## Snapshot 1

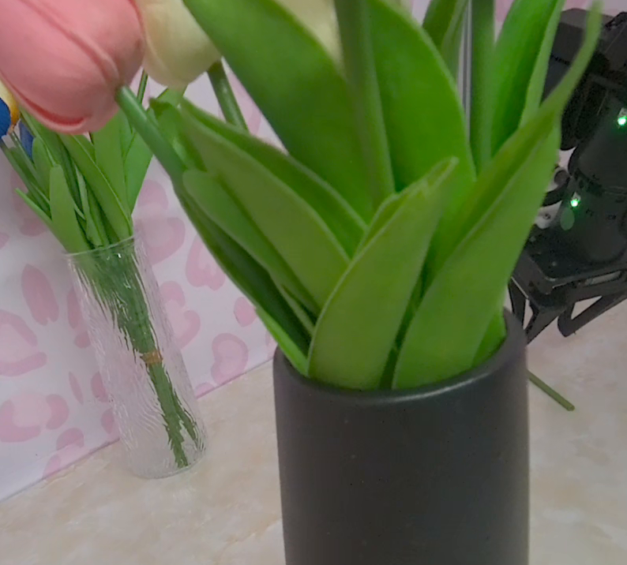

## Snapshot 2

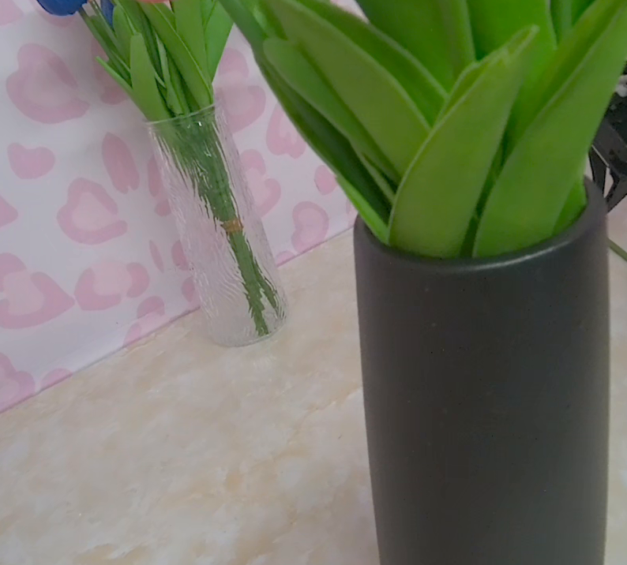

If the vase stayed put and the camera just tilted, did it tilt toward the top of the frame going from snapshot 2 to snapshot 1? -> yes
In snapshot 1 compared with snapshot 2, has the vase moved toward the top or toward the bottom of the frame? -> toward the bottom
